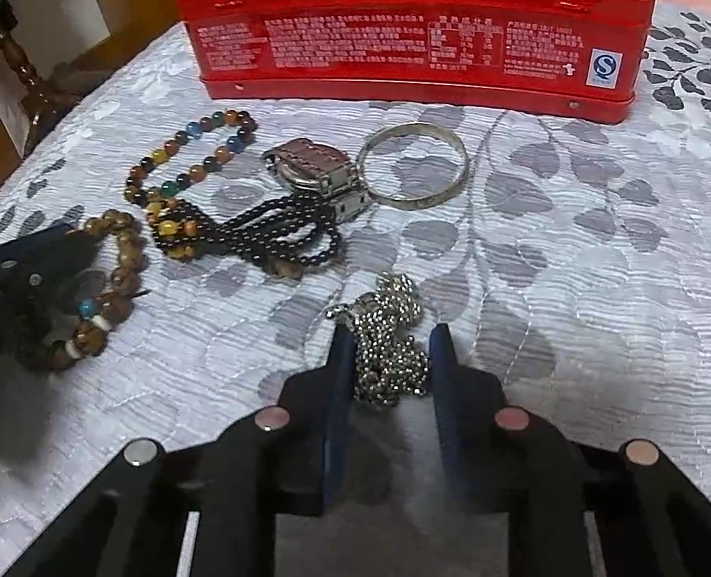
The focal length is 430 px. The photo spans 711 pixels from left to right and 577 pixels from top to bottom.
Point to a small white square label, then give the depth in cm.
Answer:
(607, 65), 15.0 cm

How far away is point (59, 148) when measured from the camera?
237 millimetres

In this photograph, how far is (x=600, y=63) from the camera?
15.0 cm

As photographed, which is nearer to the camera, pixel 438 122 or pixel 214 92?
pixel 438 122

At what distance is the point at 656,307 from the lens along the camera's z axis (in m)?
0.122

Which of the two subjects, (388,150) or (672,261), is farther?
(388,150)

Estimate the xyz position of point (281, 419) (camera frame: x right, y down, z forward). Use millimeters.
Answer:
(-15, 26, 82)

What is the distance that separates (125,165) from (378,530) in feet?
0.703

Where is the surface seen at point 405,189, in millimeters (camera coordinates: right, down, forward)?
(20, -39, 169)

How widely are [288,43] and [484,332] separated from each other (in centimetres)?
16.3

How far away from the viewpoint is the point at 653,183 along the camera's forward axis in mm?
150

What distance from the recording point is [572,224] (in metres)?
0.146

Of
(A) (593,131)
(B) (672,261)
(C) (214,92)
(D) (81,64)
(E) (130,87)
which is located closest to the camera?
(B) (672,261)

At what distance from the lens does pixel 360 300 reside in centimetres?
13.5

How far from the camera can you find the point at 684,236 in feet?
0.438

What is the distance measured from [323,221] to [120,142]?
16.0 cm

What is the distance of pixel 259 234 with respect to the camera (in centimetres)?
15.6

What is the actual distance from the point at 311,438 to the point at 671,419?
0.348ft
